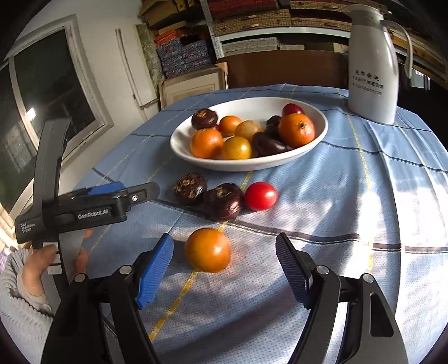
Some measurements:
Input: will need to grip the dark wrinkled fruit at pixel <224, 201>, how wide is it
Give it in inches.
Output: ~1.5 in
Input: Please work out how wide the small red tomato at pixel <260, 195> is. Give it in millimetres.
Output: ~32 mm
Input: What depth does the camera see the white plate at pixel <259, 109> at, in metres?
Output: ~0.336 m
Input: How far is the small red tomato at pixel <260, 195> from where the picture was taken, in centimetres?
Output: ~16.0 cm
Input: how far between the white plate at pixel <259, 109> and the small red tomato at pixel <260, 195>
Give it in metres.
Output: ~0.255 m
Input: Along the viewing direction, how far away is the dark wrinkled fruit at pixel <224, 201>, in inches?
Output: ~6.5 in
